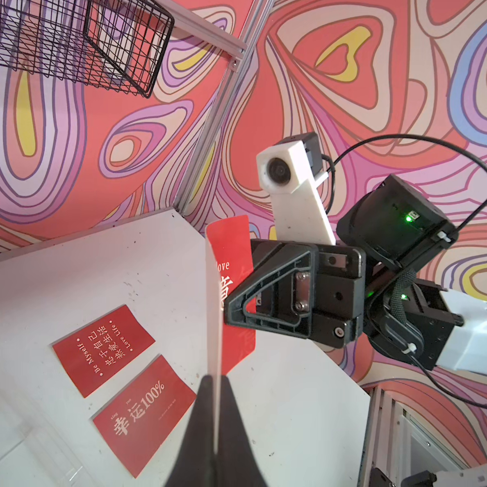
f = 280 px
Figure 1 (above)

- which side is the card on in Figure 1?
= left
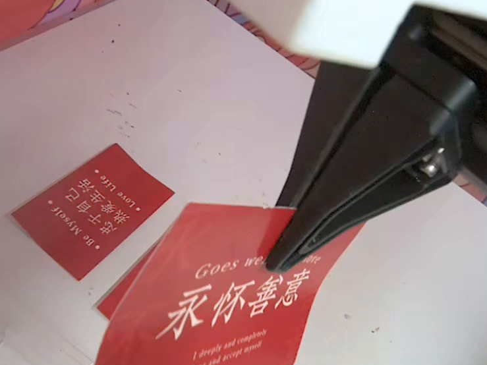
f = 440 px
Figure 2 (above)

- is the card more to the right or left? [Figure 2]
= left
